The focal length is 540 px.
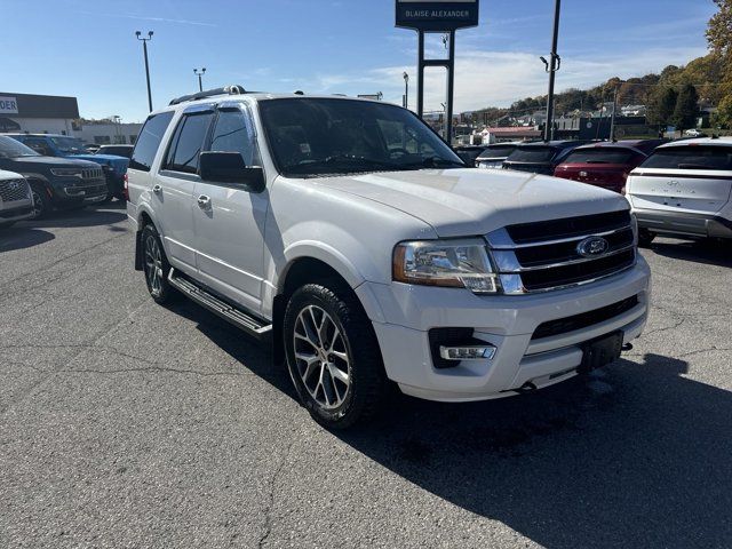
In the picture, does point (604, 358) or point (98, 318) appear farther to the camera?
point (98, 318)

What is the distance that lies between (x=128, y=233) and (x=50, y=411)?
7781mm

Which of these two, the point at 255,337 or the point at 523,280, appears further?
the point at 255,337

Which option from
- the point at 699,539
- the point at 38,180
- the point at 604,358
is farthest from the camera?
the point at 38,180

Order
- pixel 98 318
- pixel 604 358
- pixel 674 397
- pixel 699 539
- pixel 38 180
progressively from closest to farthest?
pixel 699 539, pixel 604 358, pixel 674 397, pixel 98 318, pixel 38 180

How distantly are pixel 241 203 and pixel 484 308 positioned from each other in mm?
1994

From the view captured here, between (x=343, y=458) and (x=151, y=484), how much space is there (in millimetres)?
1001

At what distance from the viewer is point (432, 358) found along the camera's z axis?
2.58 metres

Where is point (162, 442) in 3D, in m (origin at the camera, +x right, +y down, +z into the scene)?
(-1.19, 0.98, 3.16)

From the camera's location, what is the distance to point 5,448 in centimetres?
311

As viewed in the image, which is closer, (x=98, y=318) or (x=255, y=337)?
(x=255, y=337)

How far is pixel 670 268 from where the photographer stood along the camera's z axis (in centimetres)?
716

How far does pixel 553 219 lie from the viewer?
2.76 m

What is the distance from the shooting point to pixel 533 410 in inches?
137

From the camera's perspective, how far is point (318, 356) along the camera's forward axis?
323 cm

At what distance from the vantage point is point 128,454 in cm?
303

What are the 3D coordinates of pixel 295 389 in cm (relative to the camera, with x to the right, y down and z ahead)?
(-47, 77, 364)

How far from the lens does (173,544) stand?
2.34 m

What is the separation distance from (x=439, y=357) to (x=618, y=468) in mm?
1183

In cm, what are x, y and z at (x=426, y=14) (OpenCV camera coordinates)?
(186, -807, 1677)

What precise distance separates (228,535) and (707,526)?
6.96 feet

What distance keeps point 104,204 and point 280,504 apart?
15584mm

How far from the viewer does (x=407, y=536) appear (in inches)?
93.8
